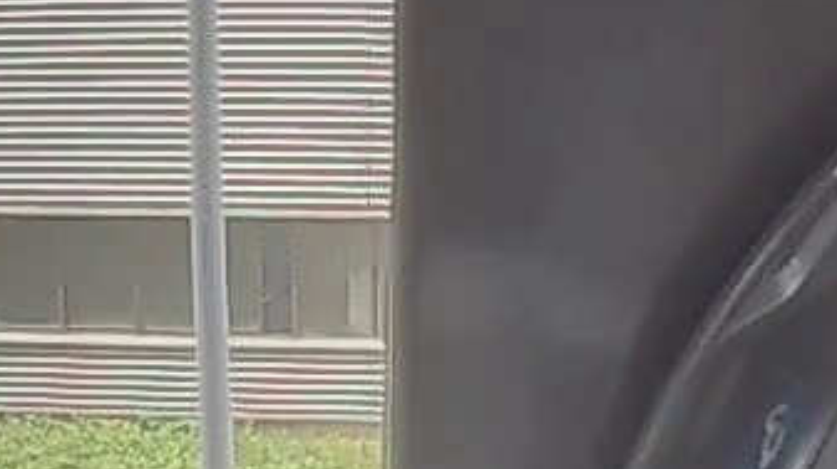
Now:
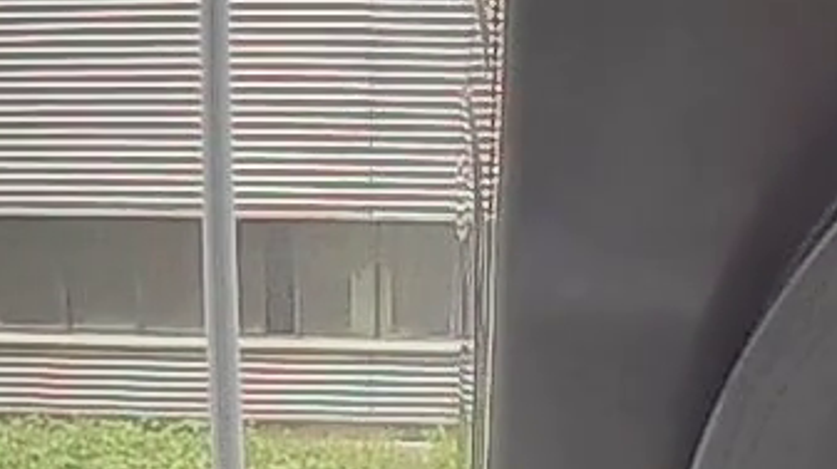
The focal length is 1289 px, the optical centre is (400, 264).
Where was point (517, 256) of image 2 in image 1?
[413, 287]
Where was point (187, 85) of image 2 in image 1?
[177, 84]
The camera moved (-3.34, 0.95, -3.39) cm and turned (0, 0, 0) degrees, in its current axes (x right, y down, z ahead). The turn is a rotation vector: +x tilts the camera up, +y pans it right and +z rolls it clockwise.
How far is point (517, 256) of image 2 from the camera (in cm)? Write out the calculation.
In image 1: (413, 287)
Lens distortion: small
Corrected for the turn = (413, 287) rotated by (0, 0, 0) degrees = (413, 287)
Shift in x = 413 - 517 = -104 px
Pixels from centre = 413 - 400 = 13 px
Depth = (focal length × move right - pixels from centre × move ahead) / shift = (1289 × (-3.34) - 13 × (-3.39)) / (-104) = (-4305.26 - (-44.07)) / (-104) = -4261.19 / (-104) = 41.0 cm
